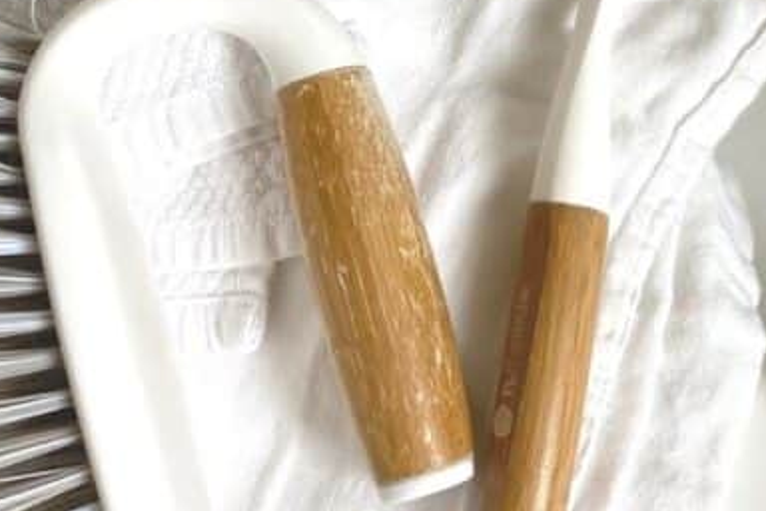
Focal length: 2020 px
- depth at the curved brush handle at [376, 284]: 0.449 m.
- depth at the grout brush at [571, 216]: 0.473 m.
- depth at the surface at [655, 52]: 0.513 m.
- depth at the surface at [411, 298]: 0.451 m.
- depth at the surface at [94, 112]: 0.459 m.
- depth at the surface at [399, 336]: 0.448 m.
